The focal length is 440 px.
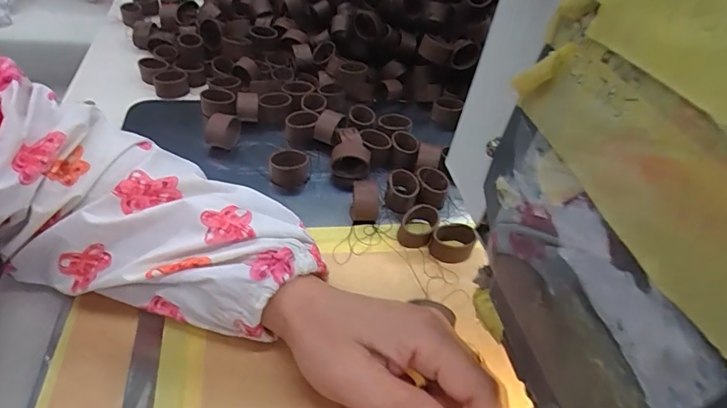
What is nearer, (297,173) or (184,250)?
(184,250)

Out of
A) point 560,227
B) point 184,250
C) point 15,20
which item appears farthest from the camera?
point 15,20

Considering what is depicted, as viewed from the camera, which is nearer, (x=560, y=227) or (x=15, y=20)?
(x=560, y=227)

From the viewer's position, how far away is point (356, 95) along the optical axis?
0.45m

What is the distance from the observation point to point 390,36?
470 mm

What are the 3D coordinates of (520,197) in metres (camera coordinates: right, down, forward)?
(0.047, -0.002, 0.134)

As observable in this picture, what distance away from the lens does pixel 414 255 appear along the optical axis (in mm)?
321

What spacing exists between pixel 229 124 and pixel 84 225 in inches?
6.71

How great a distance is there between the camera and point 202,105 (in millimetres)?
409

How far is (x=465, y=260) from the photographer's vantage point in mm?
322

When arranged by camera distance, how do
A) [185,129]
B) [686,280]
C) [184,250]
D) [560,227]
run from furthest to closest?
[185,129] > [184,250] > [560,227] > [686,280]

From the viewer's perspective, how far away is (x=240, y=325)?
9.28 inches

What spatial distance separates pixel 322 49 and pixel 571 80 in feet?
1.36

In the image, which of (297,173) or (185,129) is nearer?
(297,173)

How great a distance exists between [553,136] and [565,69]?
0.02m

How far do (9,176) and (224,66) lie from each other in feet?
0.88

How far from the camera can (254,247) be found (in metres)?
0.24

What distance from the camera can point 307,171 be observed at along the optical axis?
0.36 meters

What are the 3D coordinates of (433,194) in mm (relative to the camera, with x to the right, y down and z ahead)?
(54, -8, 346)

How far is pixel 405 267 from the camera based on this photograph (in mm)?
312

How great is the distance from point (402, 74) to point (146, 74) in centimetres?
26.4

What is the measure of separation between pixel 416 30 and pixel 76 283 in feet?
1.28

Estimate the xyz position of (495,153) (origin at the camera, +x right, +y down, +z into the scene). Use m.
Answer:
(0.047, -0.018, 0.159)
